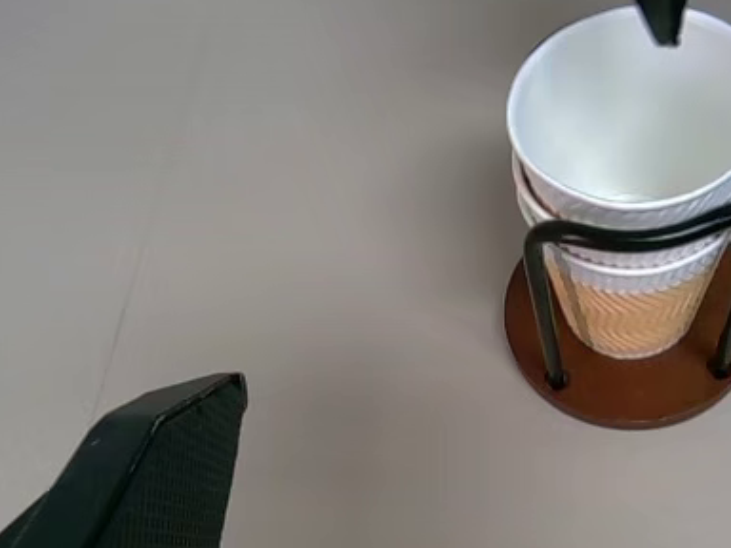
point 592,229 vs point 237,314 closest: Point 592,229.
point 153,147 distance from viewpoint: 0.45 m.
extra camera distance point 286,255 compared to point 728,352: 0.11 m.
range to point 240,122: 0.44 m.
